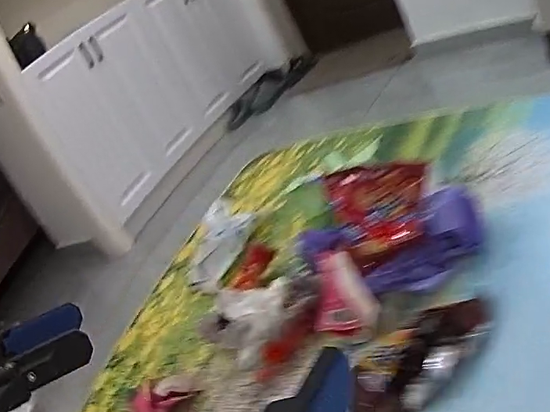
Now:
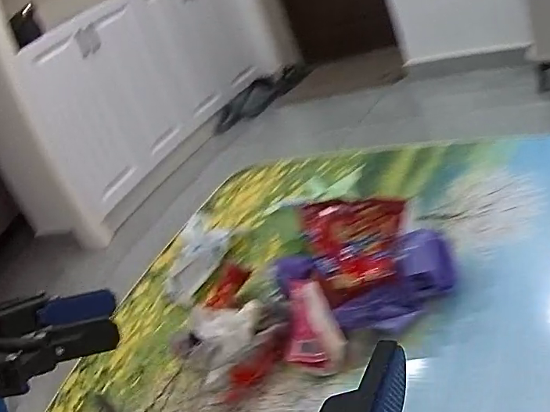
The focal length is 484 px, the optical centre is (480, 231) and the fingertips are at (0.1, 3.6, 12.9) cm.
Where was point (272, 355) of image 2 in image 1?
[303, 328]
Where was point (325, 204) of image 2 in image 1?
[346, 172]
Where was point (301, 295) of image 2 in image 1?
[329, 266]
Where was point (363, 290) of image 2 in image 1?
[392, 254]
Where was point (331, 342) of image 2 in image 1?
[363, 308]
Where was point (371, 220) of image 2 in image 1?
[393, 185]
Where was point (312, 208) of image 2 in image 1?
[334, 177]
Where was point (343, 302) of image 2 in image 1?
[373, 268]
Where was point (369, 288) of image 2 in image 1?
[398, 252]
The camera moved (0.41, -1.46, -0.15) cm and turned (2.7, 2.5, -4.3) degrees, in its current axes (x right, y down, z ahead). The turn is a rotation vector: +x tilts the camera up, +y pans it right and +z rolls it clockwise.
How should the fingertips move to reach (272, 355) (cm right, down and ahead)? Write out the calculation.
Same point in image 1: (303, 328)
Lens distortion: too large to triangulate
Estimated depth ≈ 31.9 cm
Right of the camera ≈ -15.1 cm
Down from the camera ≈ 8.9 cm
Offset = (right, down, depth) - fingertips = (-15.1, 8.9, 31.9) - (0.1, 3.6, 12.9) = (-15.2, 5.3, 19.0) cm
Between the fingers? no
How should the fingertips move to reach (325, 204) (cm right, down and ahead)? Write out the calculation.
Same point in image 1: (346, 172)
Lens distortion: too large to triangulate
Estimated depth ≈ 32.3 cm
Right of the camera ≈ -10.8 cm
Down from the camera ≈ -1.9 cm
Offset = (right, down, depth) - fingertips = (-10.8, -1.9, 32.3) - (0.1, 3.6, 12.9) = (-10.9, -5.5, 19.4) cm
Between the fingers? no
